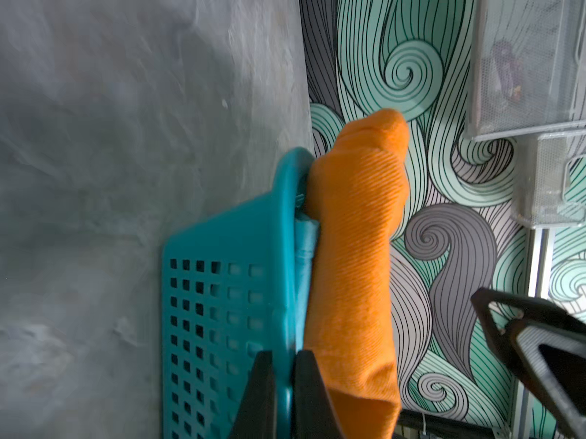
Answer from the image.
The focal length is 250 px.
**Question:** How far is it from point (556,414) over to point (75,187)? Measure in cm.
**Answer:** About 33.3 cm.

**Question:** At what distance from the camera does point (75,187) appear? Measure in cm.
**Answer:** Its depth is about 11.7 cm.

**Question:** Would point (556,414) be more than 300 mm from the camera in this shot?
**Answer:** No

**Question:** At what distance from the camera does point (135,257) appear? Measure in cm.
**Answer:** About 14.3 cm.

